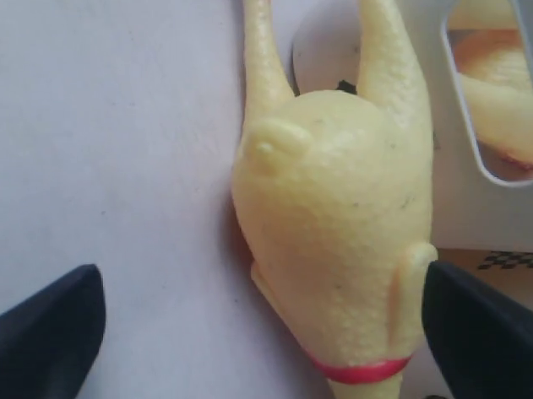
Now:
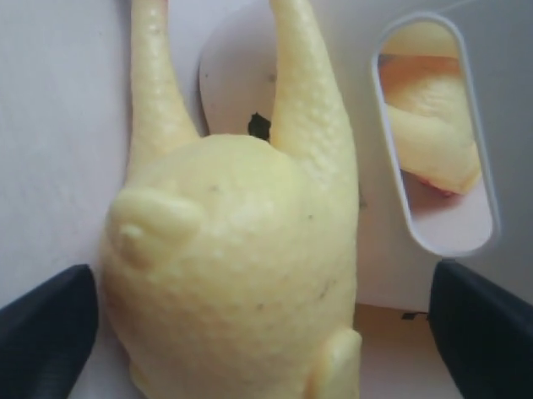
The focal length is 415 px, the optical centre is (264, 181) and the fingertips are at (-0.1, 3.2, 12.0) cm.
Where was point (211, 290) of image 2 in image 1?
[320, 190]
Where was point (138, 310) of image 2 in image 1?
[267, 207]
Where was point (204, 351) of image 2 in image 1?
[314, 239]
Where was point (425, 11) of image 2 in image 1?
out of view
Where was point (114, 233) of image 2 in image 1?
[251, 151]
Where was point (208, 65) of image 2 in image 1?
[300, 46]
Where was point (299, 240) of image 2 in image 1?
[384, 160]
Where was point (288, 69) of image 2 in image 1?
[370, 37]
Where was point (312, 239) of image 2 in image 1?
[395, 161]
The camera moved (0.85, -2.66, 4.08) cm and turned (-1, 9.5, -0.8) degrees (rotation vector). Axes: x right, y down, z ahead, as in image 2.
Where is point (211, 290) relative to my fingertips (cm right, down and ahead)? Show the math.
Match in image 1: (320, 190)
Lens distortion: small
With the camera's turn undone = (320, 190) rotated by (1, -9.5, 0.8) degrees = (251, 183)
Disparity in y = 183 - 290 = -107 px
Pixels from centre = 183 - 181 = 2 px
Depth = (focal length × move down - pixels from centre × move ahead) / disparity = (415 × (-2.66) - 2 × 4.08) / (-107) = (-1103.9 - 8.16) / (-107) = -1112.06 / (-107) = 10.4 cm
Right of the camera = (x - centre x) × depth / focal length = (211 - 264) × 10.4 / 415 = -1.3 cm
Down from the camera = (y - centre y) × depth / focal length = (290 - 181) × 10.4 / 415 = 2.7 cm
Offset = (right, down, depth) - fingertips = (-1.3, 2.7, 10.4) - (-0.1, 3.2, 12.0) = (-1.2, -0.5, -1.6) cm
Between the fingers? yes
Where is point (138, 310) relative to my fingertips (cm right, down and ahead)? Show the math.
Match in image 1: (267, 207)
Lens distortion: small
With the camera's turn undone = (267, 207) rotated by (1, -9.5, 0.8) degrees = (197, 200)
Disparity in y = 200 - 310 = -110 px
Pixels from centre = 200 - 181 = 19 px
Depth = (focal length × move down - pixels from centre × move ahead) / disparity = (415 × (-2.66) - 19 × 4.08) / (-110) = (-1103.9 - 77.52) / (-110) = -1181.42 / (-110) = 10.7 cm
Right of the camera = (x - centre x) × depth / focal length = (138 - 264) × 10.7 / 415 = -3.2 cm
Down from the camera = (y - centre y) × depth / focal length = (310 - 181) × 10.7 / 415 = 3.3 cm
Offset = (right, down, depth) - fingertips = (-3.2, 3.3, 10.7) - (-0.1, 3.2, 12.0) = (-3.1, 0.1, -1.3) cm
Between the fingers? maybe
